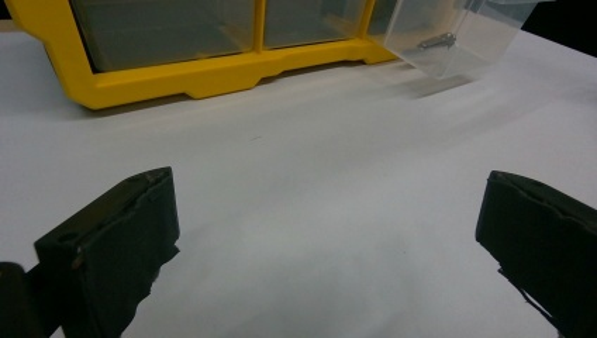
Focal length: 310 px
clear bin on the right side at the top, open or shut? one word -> Open
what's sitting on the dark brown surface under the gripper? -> Surface is white, and nothing's between the jaws.
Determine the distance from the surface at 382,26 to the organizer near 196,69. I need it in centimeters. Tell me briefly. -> Estimated: 19.2 centimetres.
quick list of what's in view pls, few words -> Yellow-framed organizer with clear bins, white surface, black gripper jaws
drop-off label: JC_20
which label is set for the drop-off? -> The drop-off label is JC_20.
